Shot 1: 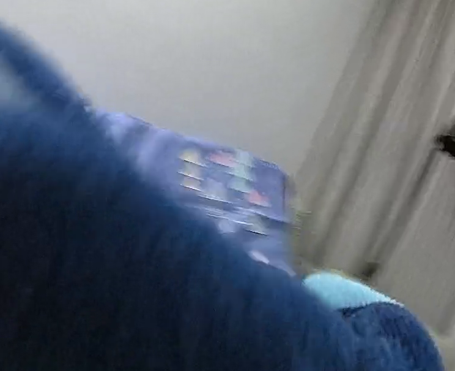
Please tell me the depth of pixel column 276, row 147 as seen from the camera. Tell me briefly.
About 1.47 meters from the camera.
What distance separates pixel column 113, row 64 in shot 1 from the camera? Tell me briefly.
I'd say 1.05 meters.
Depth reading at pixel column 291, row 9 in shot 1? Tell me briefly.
Maybe 1.34 meters.
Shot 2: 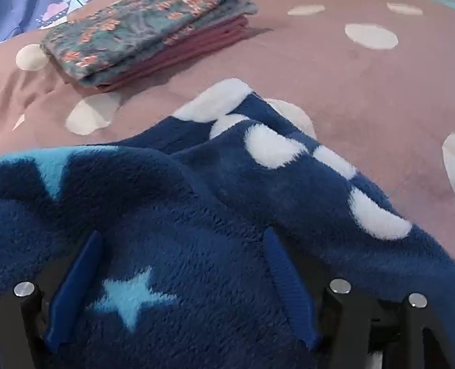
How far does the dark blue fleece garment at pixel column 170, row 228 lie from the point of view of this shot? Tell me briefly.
Around 0.12 meters.
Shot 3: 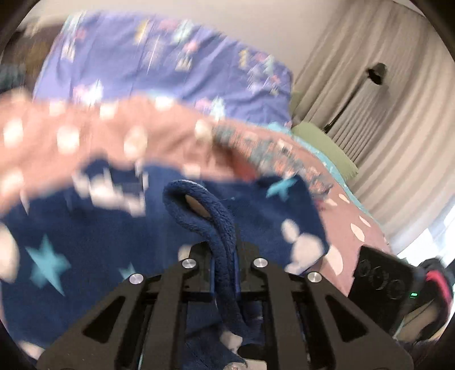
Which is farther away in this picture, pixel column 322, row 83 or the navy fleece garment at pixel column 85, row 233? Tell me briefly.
I think pixel column 322, row 83.
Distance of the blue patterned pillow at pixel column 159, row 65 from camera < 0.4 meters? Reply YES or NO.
NO
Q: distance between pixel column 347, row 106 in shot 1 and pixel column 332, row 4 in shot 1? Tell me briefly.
roughly 0.46 meters
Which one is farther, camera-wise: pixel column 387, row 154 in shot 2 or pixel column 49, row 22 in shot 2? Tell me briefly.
Pixel column 49, row 22 in shot 2 sits farther back.
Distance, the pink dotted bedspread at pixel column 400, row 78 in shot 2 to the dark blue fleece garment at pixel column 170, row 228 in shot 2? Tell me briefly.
Estimated: 0.25 meters.
